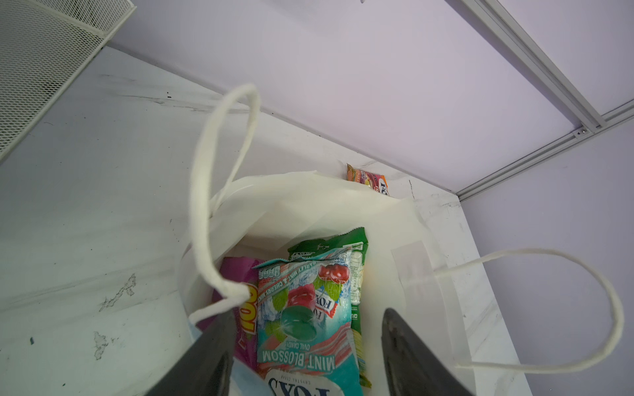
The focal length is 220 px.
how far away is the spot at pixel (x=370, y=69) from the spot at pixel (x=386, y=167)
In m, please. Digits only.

0.300

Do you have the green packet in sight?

yes

